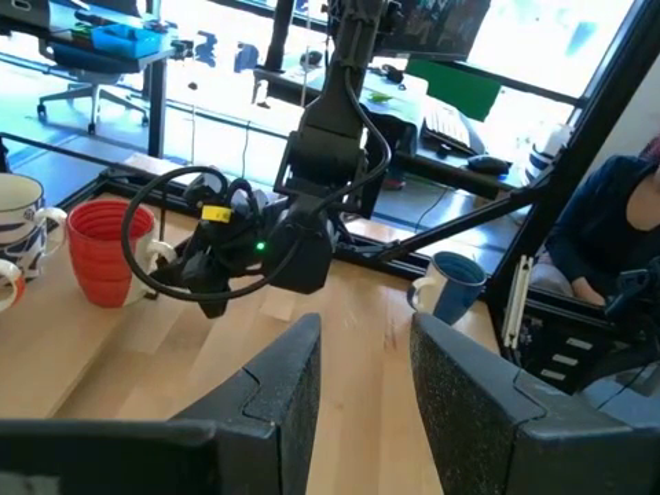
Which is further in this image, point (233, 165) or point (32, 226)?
point (233, 165)

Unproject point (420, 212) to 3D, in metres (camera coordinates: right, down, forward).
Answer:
(0.598, -0.233, 2.978)

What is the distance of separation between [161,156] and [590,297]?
2.173 meters

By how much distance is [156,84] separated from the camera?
7.344 ft

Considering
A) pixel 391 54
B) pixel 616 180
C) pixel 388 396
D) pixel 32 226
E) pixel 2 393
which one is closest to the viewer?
pixel 2 393

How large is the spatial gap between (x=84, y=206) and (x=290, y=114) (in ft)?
2.752

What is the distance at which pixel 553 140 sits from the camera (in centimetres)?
318.4

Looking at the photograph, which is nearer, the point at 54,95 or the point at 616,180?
the point at 616,180

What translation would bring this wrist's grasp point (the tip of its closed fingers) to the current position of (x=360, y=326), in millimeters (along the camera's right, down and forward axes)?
(38, 98, 555)

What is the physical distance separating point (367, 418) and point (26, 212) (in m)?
0.439

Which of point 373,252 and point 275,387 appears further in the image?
point 373,252

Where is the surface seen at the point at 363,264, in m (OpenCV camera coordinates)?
(0.060, 0.031, 0.796)

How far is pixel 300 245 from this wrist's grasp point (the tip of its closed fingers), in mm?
272

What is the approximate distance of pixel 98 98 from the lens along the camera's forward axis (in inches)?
118.49

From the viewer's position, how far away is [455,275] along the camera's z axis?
68.3 cm

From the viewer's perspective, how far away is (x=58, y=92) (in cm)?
299.9

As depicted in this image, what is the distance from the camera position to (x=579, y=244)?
4.906ft

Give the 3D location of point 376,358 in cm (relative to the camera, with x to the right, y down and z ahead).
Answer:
(6.4, 15.4, 61.8)

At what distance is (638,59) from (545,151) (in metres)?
2.884

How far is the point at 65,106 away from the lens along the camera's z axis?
3016mm

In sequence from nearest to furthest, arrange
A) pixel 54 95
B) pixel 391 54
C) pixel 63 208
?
pixel 63 208 → pixel 391 54 → pixel 54 95

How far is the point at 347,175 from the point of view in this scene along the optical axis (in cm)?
43.0

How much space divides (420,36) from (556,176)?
625 millimetres

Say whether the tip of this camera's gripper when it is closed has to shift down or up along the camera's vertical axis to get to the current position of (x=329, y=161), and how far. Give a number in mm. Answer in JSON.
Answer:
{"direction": "up", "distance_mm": 101}

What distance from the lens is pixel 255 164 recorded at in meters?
2.727

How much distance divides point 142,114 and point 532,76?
9.424 feet

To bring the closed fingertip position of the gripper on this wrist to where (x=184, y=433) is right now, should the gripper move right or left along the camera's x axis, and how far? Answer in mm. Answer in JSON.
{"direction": "left", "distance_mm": 20}
